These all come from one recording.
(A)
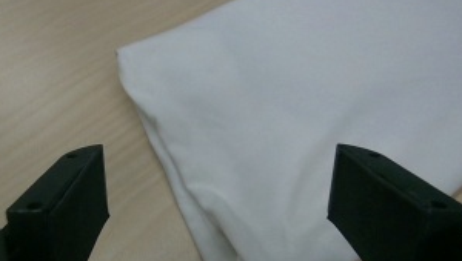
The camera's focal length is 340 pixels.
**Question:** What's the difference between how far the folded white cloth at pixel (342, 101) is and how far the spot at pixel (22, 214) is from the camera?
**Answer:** roughly 15 cm

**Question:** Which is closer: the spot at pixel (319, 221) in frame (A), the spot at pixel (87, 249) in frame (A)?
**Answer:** the spot at pixel (87, 249) in frame (A)

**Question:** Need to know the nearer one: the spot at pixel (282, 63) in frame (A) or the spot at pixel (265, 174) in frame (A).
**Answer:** the spot at pixel (265, 174) in frame (A)

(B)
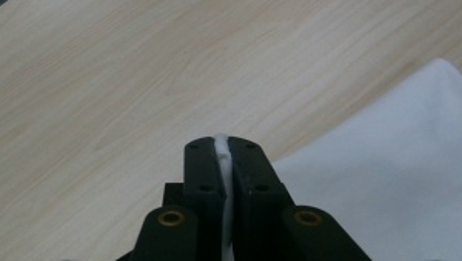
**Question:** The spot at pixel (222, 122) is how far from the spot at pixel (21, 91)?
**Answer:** roughly 18 cm

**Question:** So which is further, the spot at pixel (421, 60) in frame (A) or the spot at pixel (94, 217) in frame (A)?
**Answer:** the spot at pixel (421, 60) in frame (A)

